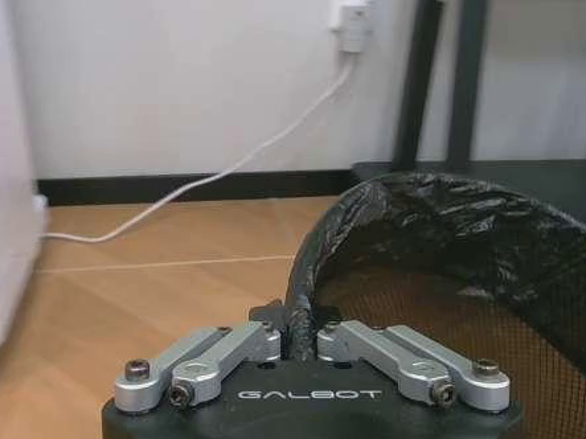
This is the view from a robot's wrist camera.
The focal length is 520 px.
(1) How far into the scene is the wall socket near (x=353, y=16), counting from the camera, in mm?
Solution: 943 millimeters
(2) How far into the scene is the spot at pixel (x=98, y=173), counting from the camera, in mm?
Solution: 1014 millimeters
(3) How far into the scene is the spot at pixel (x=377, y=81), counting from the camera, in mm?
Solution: 1051 millimeters
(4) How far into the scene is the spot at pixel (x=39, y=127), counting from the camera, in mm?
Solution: 943 millimeters
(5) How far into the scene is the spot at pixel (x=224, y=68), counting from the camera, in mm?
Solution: 971 millimeters
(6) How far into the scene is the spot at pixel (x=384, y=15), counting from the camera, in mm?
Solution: 991 millimeters
